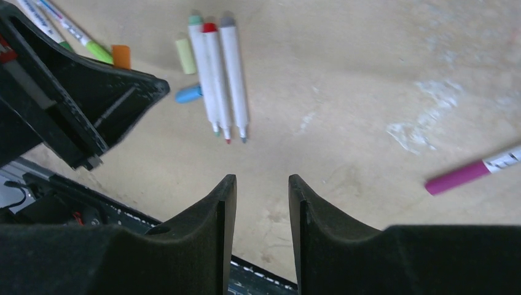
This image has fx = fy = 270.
Question: Horizontal alignment with the blue cap near [187, 94] requires moving which way, left or right?
[a] right
[b] left
Answer: [b]

Question: Would a move to the left bring the gripper in line with the white pen near [228, 29]?
[a] No
[b] Yes
Answer: [b]

Question: In the direction the gripper is pointing, how far off is the white pen near [228, 29]?
[a] 43.0 centimetres
[b] 12.6 centimetres
[c] 18.9 centimetres
[d] 28.6 centimetres
Answer: [b]

Question: Give the along-axis distance from the fingertip plane to the blue cap near [187, 94].
[a] 12.3 centimetres
[b] 20.6 centimetres
[c] 34.4 centimetres
[d] 57.7 centimetres
Answer: [a]

